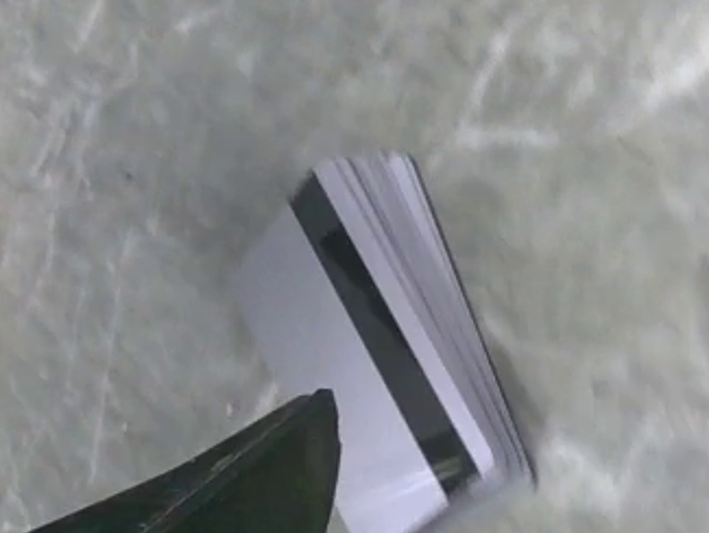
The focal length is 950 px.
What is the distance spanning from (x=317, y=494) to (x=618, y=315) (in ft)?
0.264

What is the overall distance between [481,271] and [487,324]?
0.012 metres

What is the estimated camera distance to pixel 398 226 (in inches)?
9.02

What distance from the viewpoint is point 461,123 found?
221mm

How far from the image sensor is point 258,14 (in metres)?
0.274

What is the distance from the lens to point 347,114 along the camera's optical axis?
9.82 inches

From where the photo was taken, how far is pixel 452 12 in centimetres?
22.0

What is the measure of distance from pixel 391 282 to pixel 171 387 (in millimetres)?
122

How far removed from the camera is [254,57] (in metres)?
0.277

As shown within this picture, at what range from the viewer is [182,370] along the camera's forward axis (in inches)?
12.38

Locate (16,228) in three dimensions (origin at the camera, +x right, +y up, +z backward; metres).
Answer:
(-0.122, 0.014, -0.391)

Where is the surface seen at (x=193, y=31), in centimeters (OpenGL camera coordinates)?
(-4.5, 6.8, -29.7)

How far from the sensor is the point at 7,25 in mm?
384

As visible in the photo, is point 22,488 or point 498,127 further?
point 22,488

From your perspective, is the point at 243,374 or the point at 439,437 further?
the point at 243,374

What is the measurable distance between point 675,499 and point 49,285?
26.1 cm

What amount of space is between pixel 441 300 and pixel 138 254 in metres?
0.137

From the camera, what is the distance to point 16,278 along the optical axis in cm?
39.4

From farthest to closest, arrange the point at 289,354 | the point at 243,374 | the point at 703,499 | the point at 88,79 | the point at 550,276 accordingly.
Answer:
the point at 88,79 > the point at 243,374 > the point at 289,354 > the point at 550,276 > the point at 703,499

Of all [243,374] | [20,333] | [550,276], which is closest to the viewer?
[550,276]

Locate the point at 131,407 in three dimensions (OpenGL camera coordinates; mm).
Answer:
(-72, -47, -339)

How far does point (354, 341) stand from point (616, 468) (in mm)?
72

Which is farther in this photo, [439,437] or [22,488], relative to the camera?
[22,488]
